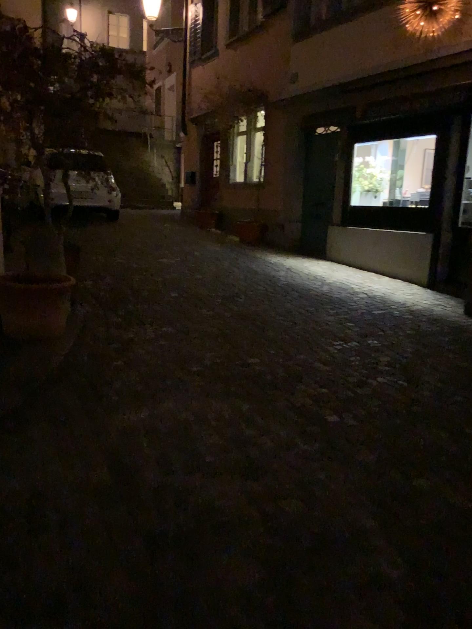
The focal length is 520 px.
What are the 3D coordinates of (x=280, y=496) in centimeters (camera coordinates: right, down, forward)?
(19, 81, 224)

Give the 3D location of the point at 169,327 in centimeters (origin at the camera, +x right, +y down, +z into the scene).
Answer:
(-56, 16, 448)

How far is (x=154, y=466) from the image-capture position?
2.42 meters

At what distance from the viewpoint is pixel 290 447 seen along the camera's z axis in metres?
2.66

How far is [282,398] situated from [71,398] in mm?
1275

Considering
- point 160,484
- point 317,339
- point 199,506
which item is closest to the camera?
point 199,506

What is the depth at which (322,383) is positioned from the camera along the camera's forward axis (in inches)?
136

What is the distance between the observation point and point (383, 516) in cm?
213

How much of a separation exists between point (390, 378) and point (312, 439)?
1.09 meters

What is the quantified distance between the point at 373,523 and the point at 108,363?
7.18 ft

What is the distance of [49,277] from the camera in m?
3.80

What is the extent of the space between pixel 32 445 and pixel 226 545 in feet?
3.82

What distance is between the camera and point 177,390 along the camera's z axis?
129 inches

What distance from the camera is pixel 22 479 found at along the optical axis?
2256 millimetres

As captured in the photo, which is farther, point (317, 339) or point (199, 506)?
point (317, 339)

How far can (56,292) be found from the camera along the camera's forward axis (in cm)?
382

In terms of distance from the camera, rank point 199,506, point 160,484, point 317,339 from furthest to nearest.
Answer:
point 317,339 > point 160,484 > point 199,506

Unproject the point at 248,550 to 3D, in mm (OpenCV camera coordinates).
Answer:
(48, 885, 1902)

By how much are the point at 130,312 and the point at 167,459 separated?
2.50m

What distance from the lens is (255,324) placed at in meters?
4.62

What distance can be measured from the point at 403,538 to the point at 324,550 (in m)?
0.33

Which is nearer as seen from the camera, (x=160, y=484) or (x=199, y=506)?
(x=199, y=506)
